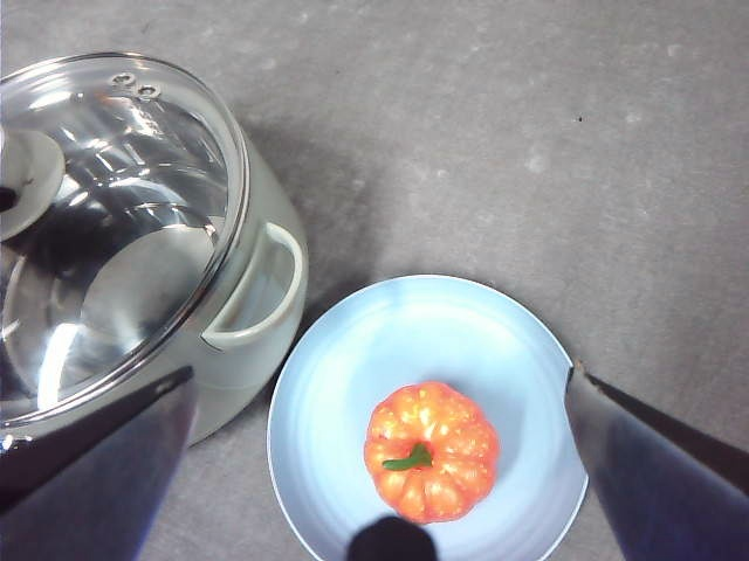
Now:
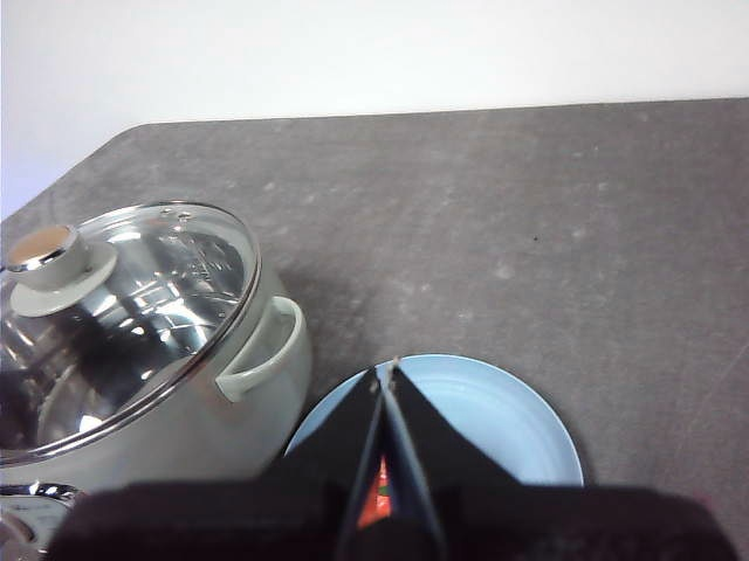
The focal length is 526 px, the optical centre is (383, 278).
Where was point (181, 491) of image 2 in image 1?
on the gripper
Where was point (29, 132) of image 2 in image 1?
out of view
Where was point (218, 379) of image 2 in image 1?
[207, 335]
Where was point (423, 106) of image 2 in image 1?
out of view
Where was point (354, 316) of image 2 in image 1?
[356, 202]
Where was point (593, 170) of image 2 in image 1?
[666, 22]
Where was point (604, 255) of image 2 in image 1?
[658, 154]
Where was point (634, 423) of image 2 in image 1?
[652, 373]
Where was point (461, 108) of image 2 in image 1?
out of view
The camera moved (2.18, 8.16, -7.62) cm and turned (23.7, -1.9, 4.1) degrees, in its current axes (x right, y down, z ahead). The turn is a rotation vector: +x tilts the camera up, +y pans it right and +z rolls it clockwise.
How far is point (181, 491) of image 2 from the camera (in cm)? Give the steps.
Same point in image 1: it moves with the camera, so can't triangulate
Estimated depth: about 5.6 cm
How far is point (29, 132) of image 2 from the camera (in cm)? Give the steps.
Same point in image 1: out of view, so can't triangulate
Estimated depth: about 111.4 cm
